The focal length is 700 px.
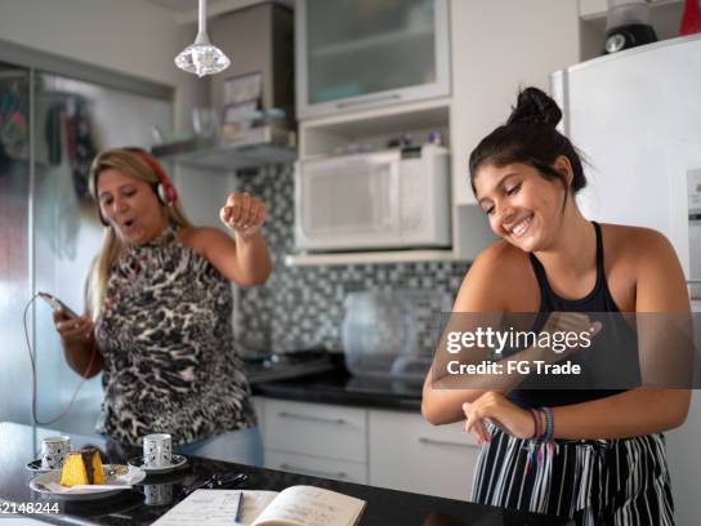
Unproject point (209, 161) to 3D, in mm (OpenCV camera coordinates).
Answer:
(-645, -463, 3221)

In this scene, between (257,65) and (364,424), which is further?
(257,65)

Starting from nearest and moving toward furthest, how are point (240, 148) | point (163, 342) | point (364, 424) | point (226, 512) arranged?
point (226, 512)
point (163, 342)
point (364, 424)
point (240, 148)

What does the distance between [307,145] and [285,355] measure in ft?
3.04

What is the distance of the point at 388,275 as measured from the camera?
302 cm

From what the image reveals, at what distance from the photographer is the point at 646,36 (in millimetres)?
1976

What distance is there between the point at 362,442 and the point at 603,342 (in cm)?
130

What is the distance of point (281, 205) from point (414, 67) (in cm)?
104

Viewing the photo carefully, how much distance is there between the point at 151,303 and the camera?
1.87 metres

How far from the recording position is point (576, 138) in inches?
76.9

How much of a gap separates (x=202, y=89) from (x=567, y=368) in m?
2.50

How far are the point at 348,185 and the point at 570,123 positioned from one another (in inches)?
37.9

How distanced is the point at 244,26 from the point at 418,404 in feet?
5.89

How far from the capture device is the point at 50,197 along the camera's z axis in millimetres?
2701

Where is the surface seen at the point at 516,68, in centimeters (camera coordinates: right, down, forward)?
(55, -65, 234)

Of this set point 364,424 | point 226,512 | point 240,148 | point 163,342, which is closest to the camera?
point 226,512

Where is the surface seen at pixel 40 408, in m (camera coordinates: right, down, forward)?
(-1.18, 0.55, 2.68)

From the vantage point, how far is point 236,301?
3.50 m

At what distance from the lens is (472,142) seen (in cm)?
244

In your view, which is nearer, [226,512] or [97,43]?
[226,512]

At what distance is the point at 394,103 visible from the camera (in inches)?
104

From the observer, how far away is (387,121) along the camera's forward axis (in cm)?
280

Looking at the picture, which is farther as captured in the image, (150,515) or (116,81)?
(116,81)
